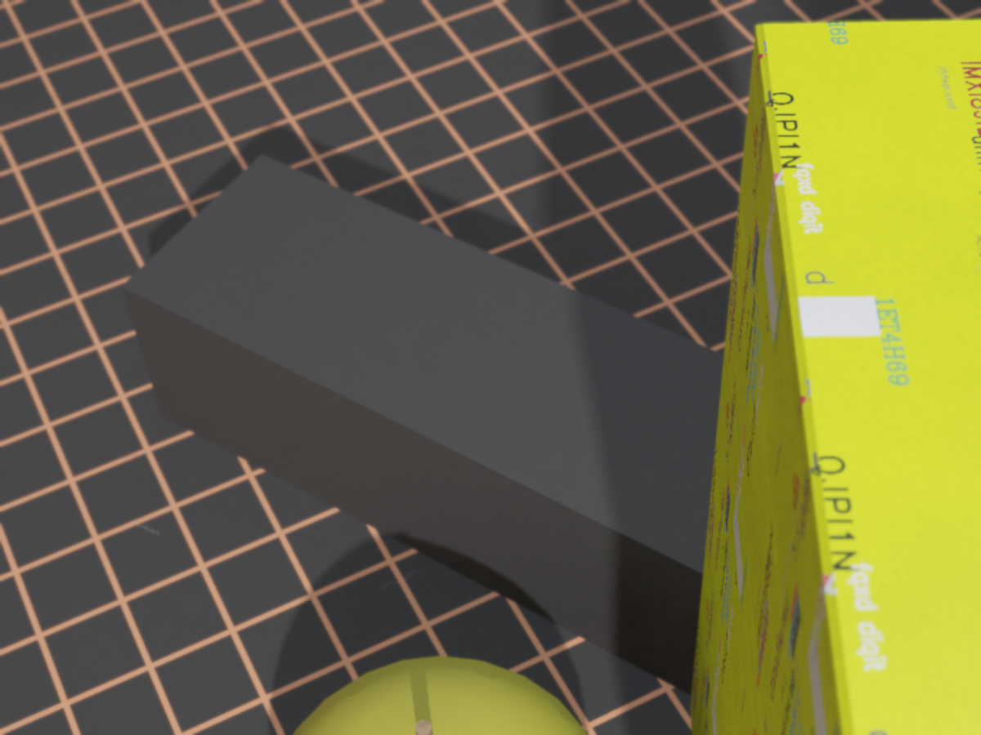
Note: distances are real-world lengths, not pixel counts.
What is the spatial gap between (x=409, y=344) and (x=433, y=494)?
3.0 cm

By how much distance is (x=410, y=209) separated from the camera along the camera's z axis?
0.415m

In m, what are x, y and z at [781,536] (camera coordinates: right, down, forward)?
(0.031, 0.018, 0.174)

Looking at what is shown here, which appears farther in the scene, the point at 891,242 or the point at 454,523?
the point at 454,523

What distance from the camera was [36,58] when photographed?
46.3 cm

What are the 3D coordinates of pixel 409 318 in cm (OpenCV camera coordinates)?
(-1.6, -1.0, 33.2)

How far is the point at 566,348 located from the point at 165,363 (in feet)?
0.296

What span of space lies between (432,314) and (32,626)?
105 mm

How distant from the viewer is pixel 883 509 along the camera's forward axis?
14.8cm

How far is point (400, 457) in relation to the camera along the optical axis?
32.3 cm

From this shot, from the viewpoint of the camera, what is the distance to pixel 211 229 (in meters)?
0.352

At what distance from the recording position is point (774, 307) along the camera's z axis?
17.8cm

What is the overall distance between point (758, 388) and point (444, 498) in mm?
138

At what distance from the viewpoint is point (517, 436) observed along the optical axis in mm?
311

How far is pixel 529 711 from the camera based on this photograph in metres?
0.265

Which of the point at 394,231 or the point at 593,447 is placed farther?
the point at 394,231

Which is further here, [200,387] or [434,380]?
[200,387]

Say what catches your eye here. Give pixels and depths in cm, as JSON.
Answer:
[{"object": "block", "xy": [445, 403], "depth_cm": 31.7}]
